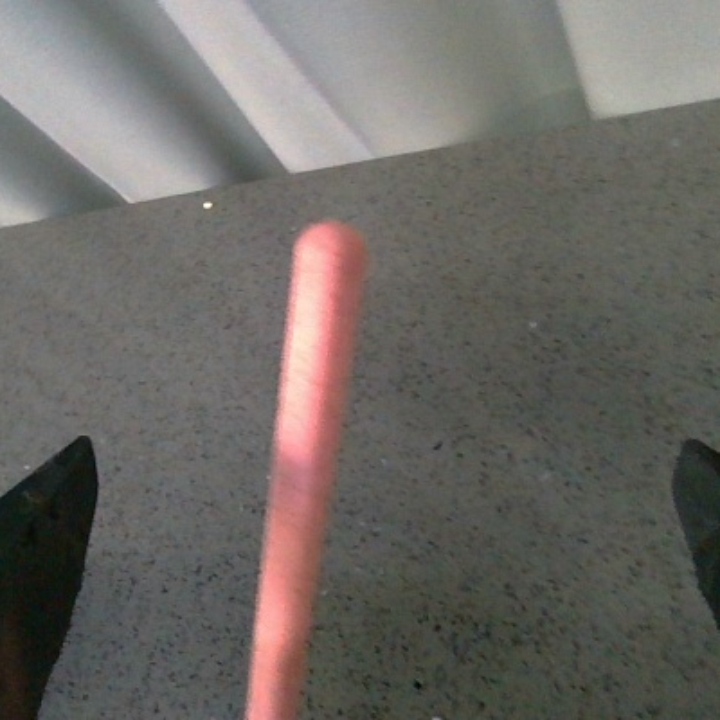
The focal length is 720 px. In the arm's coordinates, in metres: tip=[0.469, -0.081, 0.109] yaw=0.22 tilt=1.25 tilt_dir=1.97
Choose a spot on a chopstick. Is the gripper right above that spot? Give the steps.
Chopstick: at (308, 452)
Where the gripper would land: (368, 457)
Gap right in the image: about -0.007 m
Gap up in the image: about 0.001 m
Image right, in the arm's axes = (cos(yaw), sin(yaw)) = (cos(0.22), sin(0.22)) = (0.976, 0.218)
Image up, in the arm's axes = (-sin(yaw), cos(yaw)) = (-0.218, 0.976)
Move = gap right * image right + gap up * image up = -0.007 * (0.976, 0.218) + 0.001 * (-0.218, 0.976) = (-0.007, -0.001) m
Goal = tip + move = (0.469, -0.081) + (-0.007, -0.001) = (0.462, -0.082) m
Distance to move = sqrt((-0.007)^2 + (-0.001)^2) = 0.007 m
Lined up (within 0.02 m)? 0.007 < 0.02, so yes
